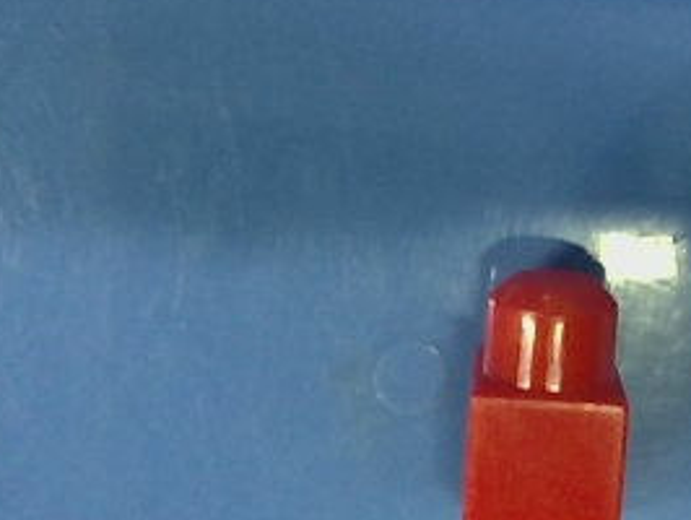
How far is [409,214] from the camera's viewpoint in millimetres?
258

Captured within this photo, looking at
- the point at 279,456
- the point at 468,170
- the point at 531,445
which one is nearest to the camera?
the point at 531,445

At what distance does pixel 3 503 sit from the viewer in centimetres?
28.4

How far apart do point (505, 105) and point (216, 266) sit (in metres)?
0.071

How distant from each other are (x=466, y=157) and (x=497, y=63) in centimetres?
2.1

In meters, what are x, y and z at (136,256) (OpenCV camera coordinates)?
(-0.044, -0.001, 0.267)

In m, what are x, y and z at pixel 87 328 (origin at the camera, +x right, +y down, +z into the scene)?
(-0.055, 0.014, 0.272)

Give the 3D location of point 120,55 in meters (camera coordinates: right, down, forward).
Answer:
(-0.046, -0.043, 0.257)

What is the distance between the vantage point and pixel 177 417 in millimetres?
275

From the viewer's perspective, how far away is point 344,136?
10.05 inches

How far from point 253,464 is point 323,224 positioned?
5.6 centimetres

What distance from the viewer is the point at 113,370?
0.899 feet

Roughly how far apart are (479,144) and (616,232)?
0.035 m

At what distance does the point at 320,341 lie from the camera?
0.267 m

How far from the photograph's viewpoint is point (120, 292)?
270mm

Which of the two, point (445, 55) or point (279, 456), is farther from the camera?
point (279, 456)

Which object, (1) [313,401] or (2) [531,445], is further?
(1) [313,401]

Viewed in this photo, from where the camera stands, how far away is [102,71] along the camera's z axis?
259mm

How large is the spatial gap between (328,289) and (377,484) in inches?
1.78

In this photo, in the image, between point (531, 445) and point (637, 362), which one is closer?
point (531, 445)

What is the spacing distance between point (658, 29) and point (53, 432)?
15.7cm

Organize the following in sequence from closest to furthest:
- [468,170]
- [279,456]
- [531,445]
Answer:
[531,445] → [468,170] → [279,456]

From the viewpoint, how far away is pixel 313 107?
25.5cm
